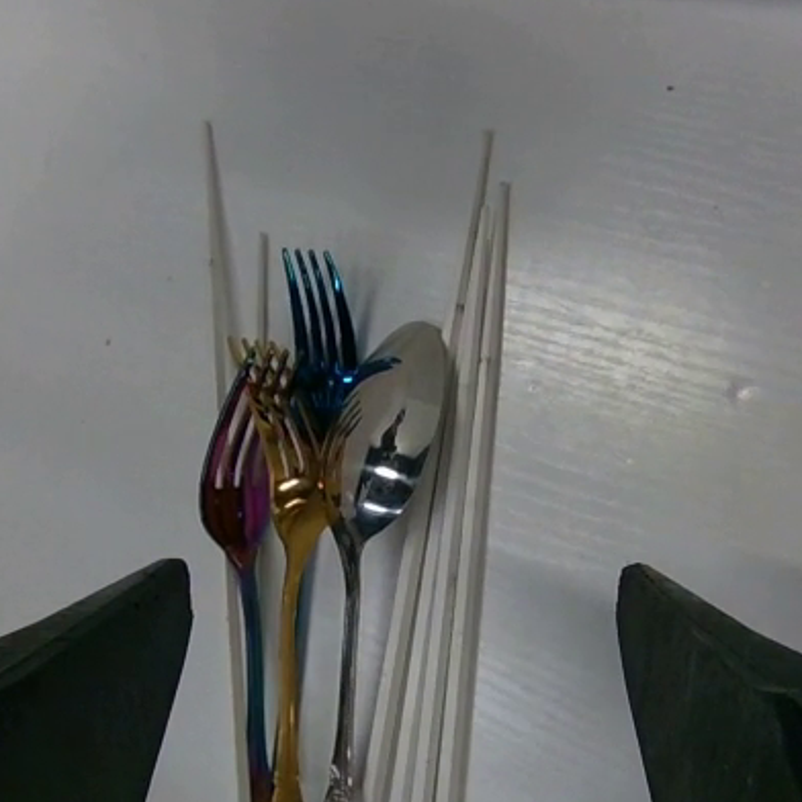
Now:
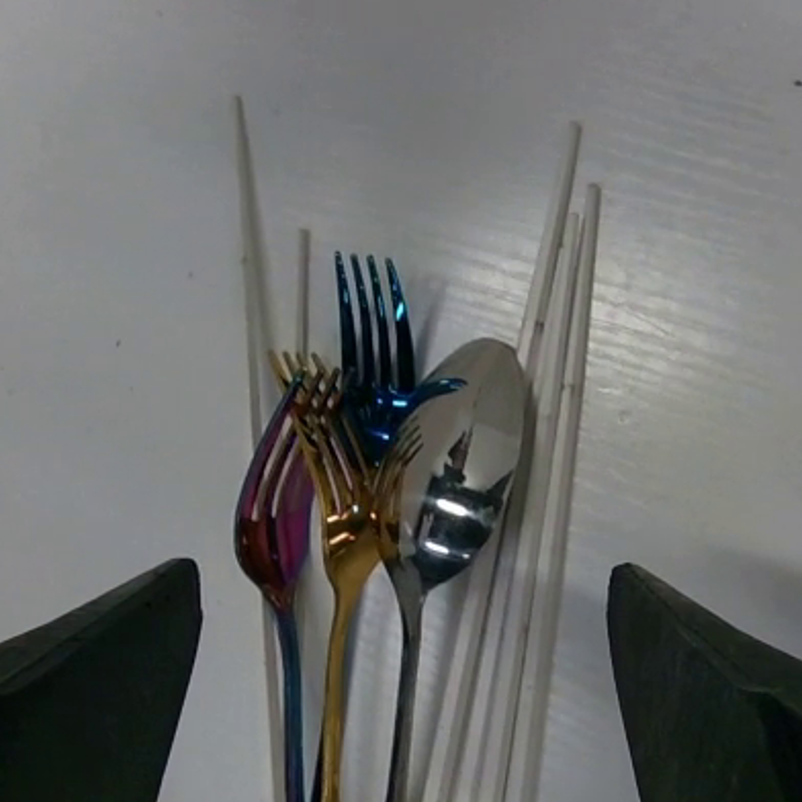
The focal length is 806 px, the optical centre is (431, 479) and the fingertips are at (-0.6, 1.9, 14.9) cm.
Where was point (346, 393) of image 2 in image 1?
[298, 375]
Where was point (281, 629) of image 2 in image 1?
[243, 588]
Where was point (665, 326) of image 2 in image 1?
[568, 303]
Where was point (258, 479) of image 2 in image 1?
[220, 451]
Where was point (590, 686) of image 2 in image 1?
[523, 636]
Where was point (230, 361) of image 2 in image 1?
[199, 352]
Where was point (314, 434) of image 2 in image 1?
[268, 412]
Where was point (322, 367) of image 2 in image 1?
[274, 349]
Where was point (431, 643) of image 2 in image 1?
[374, 597]
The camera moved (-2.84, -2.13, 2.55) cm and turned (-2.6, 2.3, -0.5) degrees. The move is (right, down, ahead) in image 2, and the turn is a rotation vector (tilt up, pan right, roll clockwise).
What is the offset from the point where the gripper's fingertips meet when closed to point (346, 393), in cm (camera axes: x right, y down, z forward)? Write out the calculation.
In image 1: (298, 375)
Lens distortion: small
With the camera's turn undone = (298, 375) rotated by (2.6, -2.3, 0.5) degrees = (265, 335)
Parallax in x = 265 − 346 = -81 px
Pixels from centre = 265 − 431 = -166 px
Depth = (focal length × move right − pixels from centre × move ahead) / parallax = (806 × (-2.84) − (-166) × 2.55) / (-81) = (-2289.04 − (-423.3)) / (-81) = -1865.74 / (-81) = 23.0 cm
Right of the camera = (x − centre x) × depth / focal length = (346 − 431) × 23.0 / 806 = -2.4 cm
Down from the camera = (y − centre y) × depth / focal length = (393 − 479) × 23.0 / 806 = -2.5 cm
Offset = (right, down, depth) − fingertips = (-2.4, -2.5, 23.0) − (-0.6, 1.9, 14.9) = (-1.8, -4.4, 8.1) cm
Between the fingers? no
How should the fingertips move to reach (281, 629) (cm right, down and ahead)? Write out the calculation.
In image 1: (243, 588)
Lens distortion: small
With the camera's turn undone = (243, 588) rotated by (2.6, -2.3, 0.5) degrees = (209, 550)
Parallax in y = 550 − 629 = -79 px
Pixels from centre = 550 − 479 = 71 px
Depth = (focal length × move down − pixels from centre × move ahead) / parallax = (806 × (-2.13) − 71 × 2.55) / (-79) = (-1716.78 − 181.05) / (-79) = -1897.83 / (-79) = 24.0 cm
Right of the camera = (x − centre x) × depth / focal length = (281 − 431) × 24.0 / 806 = -4.5 cm
Down from the camera = (y − centre y) × depth / focal length = (629 − 479) × 24.0 / 806 = 4.5 cm
Offset = (right, down, depth) − fingertips = (-4.5, 4.5, 24.0) − (-0.6, 1.9, 14.9) = (-3.9, 2.6, 9.1) cm
Between the fingers? no
